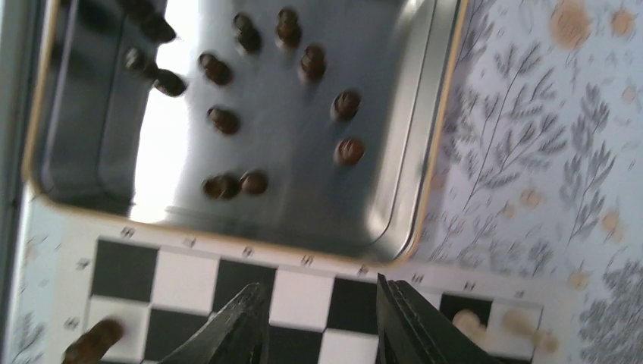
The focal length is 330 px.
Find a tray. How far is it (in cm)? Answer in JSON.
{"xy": [128, 148], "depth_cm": 19.4}
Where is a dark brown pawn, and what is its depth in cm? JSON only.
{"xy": [224, 119], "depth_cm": 17.6}
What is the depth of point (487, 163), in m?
0.217
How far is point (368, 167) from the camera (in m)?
0.207
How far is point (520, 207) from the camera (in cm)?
22.0
